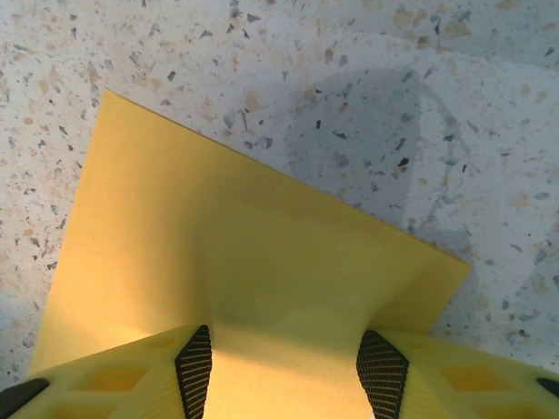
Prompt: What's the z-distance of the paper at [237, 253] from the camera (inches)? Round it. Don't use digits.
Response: four inches

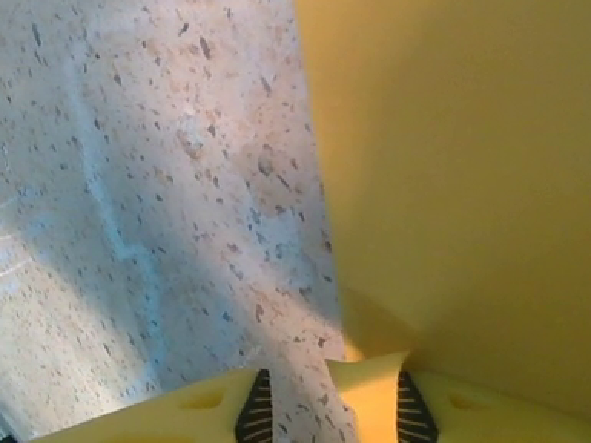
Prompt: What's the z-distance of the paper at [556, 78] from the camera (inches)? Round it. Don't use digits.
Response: two inches

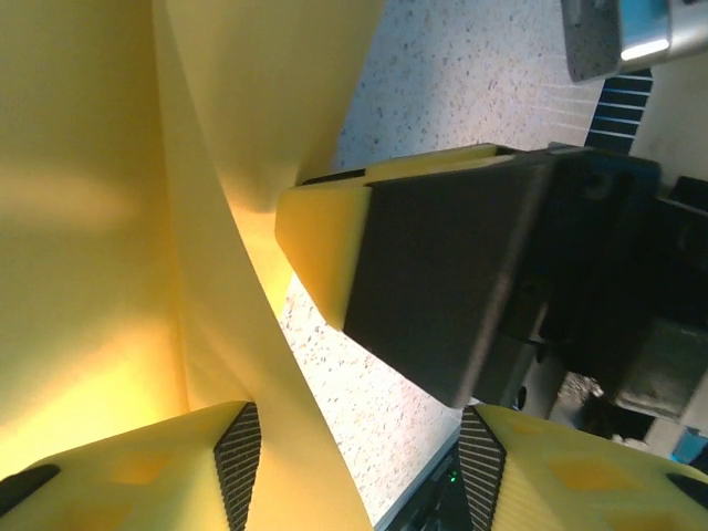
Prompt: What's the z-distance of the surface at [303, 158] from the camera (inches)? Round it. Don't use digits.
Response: five inches

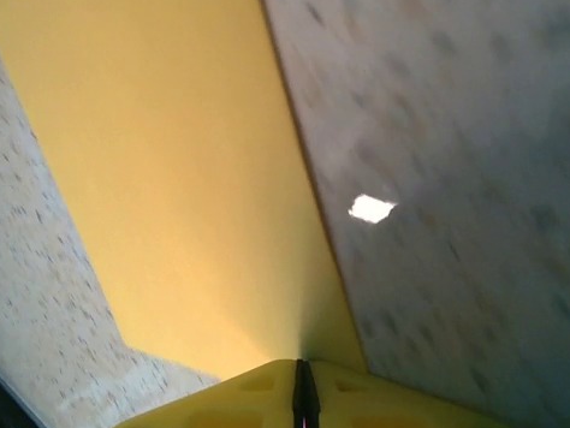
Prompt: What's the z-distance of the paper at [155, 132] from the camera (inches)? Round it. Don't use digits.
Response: four inches

